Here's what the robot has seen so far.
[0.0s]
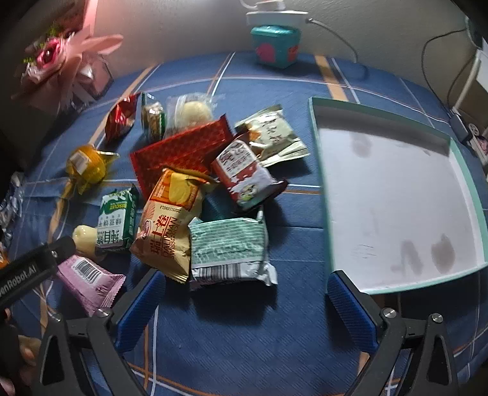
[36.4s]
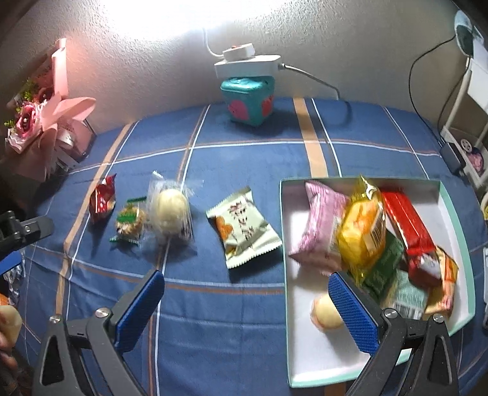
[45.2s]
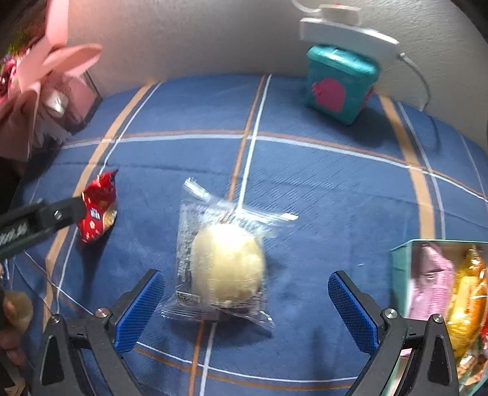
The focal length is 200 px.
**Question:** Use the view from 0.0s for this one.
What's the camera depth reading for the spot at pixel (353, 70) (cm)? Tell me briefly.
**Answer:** I'd say 32.5 centimeters.

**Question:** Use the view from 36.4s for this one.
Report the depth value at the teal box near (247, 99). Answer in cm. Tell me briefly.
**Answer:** 30.3 centimeters, roughly.

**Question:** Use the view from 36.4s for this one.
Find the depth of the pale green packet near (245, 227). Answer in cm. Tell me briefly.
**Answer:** 22.2 centimeters, roughly.

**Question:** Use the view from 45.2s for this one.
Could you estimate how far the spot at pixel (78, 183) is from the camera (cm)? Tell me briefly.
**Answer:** The spot at pixel (78, 183) sits about 21.4 centimeters away.

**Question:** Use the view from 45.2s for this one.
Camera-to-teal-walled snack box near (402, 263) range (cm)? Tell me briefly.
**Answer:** Estimated at 11.4 centimeters.

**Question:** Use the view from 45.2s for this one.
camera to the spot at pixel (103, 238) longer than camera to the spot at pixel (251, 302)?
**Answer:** yep

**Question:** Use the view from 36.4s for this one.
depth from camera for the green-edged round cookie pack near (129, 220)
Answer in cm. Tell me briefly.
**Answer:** That's 24.5 centimeters.

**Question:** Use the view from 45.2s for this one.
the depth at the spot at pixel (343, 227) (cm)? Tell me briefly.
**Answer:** Depth: 15.4 centimeters.

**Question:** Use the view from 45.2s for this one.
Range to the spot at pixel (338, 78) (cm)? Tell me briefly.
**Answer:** 16.7 centimeters from the camera.

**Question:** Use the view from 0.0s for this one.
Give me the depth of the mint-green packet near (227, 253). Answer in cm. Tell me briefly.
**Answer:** Roughly 14.6 centimeters from the viewpoint.

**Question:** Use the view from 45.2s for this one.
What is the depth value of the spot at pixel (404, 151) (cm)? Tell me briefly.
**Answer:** I'd estimate 18.9 centimeters.

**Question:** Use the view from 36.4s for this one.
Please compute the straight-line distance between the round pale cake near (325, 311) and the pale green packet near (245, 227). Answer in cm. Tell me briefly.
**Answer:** They're about 12.6 centimeters apart.

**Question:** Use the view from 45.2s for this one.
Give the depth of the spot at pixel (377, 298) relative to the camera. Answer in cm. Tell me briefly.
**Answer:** Looks like 12.2 centimeters.

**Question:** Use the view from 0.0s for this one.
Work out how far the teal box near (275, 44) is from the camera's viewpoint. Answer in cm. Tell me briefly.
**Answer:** Close to 27.8 centimeters.

